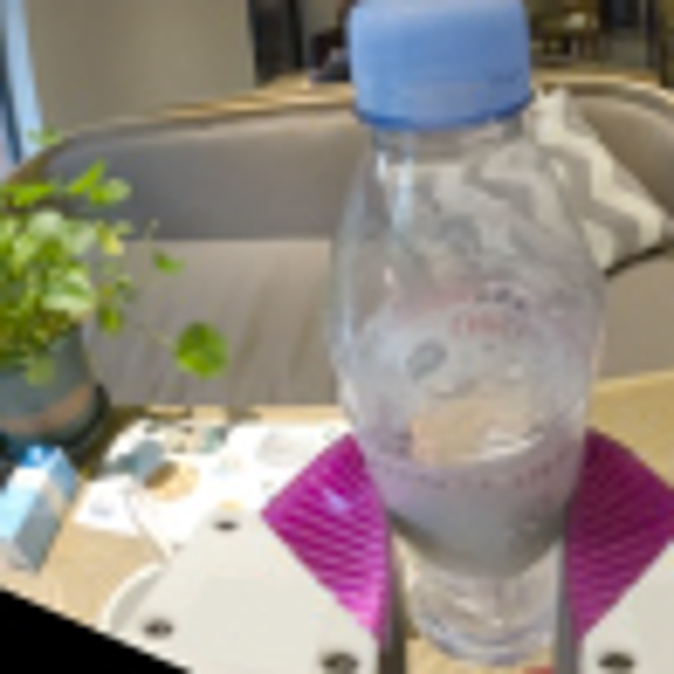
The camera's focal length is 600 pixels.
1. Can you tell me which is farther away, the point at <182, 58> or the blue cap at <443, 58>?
The point at <182, 58>
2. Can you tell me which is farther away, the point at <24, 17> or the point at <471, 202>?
The point at <24, 17>
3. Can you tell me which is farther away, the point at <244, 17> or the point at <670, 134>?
The point at <244, 17>
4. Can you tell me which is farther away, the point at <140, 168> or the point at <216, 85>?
The point at <216, 85>
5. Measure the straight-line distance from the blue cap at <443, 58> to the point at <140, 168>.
1.58 m
